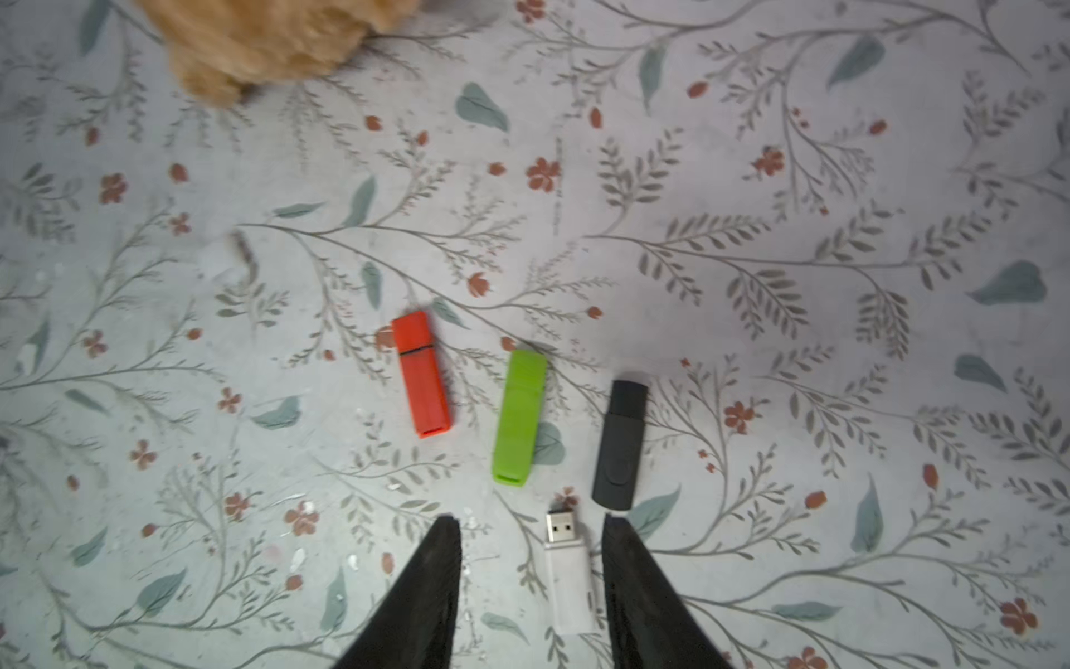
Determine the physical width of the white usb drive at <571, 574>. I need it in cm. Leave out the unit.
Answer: 2.0
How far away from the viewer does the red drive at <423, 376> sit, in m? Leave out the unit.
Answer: 0.180
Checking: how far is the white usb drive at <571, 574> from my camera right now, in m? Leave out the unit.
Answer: 0.170
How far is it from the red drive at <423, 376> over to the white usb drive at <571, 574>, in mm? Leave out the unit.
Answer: 109
